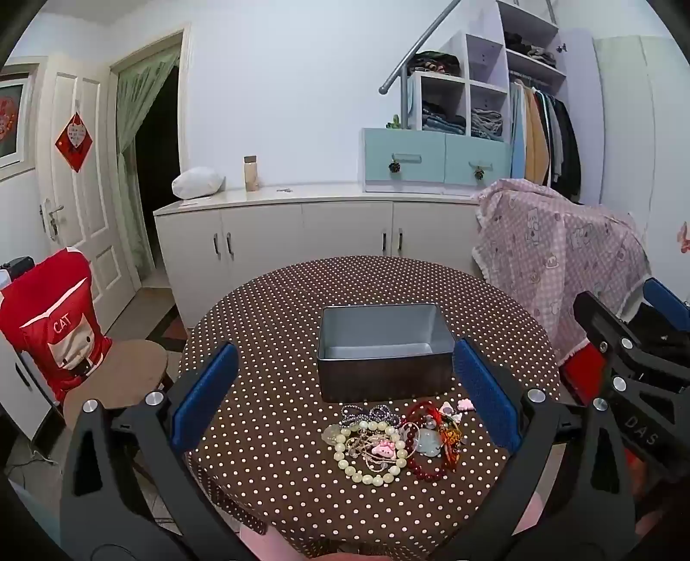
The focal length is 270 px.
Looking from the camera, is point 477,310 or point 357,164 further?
point 357,164

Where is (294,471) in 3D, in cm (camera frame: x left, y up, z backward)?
(4.6, -18.2, -18.1)

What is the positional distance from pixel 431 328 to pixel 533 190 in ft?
3.477

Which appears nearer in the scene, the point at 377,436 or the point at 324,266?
the point at 377,436

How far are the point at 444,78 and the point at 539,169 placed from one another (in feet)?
2.045

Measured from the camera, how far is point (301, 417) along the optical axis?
241 millimetres

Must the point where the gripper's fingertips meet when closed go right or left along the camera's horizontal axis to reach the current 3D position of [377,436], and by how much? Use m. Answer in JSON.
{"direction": "right", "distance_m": 0.028}

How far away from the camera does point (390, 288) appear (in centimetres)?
49.0

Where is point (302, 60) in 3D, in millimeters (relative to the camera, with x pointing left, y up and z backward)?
(251, 1160, -1152)

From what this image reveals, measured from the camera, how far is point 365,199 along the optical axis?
105.4 cm

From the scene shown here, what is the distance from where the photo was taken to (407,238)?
44.03 inches

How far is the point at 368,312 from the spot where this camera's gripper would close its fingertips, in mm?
191

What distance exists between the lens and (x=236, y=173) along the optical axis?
142.3 centimetres

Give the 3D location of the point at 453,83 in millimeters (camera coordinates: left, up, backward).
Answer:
(-503, 864, -969)

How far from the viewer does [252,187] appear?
1335 millimetres

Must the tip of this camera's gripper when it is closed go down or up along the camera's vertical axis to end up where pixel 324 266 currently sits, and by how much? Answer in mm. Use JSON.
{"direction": "up", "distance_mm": 36}

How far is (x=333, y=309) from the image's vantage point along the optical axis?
315mm

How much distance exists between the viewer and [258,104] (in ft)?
4.125

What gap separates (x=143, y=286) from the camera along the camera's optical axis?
1876 millimetres

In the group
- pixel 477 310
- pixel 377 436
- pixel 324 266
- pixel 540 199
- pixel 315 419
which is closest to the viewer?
pixel 377 436

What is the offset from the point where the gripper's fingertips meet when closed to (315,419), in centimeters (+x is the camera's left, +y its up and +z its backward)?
(3.2, -12.0, -10.7)

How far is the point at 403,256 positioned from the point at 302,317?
819 millimetres

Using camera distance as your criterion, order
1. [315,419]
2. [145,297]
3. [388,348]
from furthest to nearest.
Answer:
[145,297], [388,348], [315,419]

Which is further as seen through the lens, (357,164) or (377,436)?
(357,164)

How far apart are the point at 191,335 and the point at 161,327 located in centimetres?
147.0

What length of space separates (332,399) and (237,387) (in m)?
0.114

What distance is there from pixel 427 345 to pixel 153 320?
1.858m
